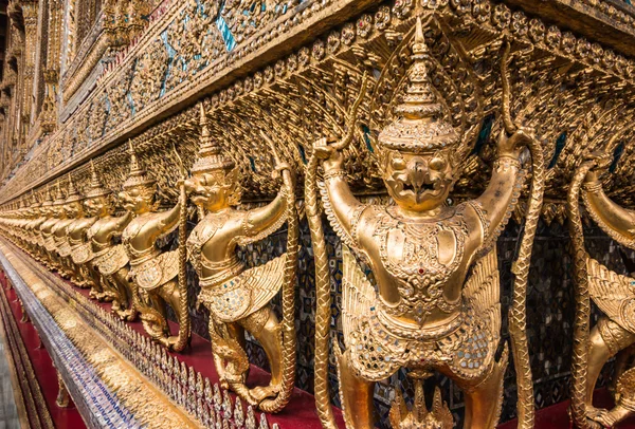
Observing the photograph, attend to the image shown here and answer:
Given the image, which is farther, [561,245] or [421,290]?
[561,245]

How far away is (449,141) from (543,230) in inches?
22.9

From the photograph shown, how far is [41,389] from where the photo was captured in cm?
289

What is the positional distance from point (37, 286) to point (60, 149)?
1758 millimetres

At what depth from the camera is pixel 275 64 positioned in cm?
106

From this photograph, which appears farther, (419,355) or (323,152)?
(323,152)

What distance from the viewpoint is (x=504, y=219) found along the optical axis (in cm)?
78

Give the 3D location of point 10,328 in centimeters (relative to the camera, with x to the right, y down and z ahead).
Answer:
(-291, 108, 489)

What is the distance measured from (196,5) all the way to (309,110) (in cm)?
67

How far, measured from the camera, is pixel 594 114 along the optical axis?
3.47 feet

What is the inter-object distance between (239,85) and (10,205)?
10.4 meters

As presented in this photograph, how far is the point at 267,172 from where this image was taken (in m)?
1.34

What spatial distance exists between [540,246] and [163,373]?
3.10 feet

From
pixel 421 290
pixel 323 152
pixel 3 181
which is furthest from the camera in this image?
pixel 3 181

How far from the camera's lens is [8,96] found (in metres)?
16.5

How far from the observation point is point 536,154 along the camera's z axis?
83 centimetres

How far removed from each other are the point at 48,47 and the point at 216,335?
24.2 feet

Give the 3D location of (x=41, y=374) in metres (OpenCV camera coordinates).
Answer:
(-1.70, 0.99, 3.18)

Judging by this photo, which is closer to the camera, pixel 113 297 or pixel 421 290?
pixel 421 290

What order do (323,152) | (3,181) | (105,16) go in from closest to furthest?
(323,152) < (105,16) < (3,181)

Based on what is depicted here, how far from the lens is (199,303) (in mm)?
1666

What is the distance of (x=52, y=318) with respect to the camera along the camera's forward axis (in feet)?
7.69

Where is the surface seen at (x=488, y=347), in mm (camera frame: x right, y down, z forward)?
(255, 198, 772)
